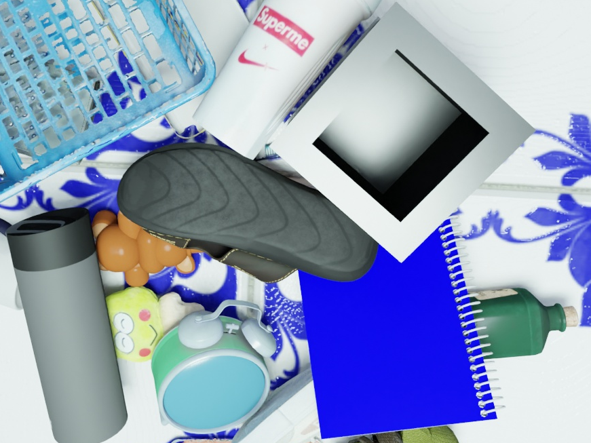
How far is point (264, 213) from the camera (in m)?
0.599
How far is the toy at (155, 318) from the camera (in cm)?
70.1
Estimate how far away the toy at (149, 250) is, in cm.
67.6
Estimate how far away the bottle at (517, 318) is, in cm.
64.0
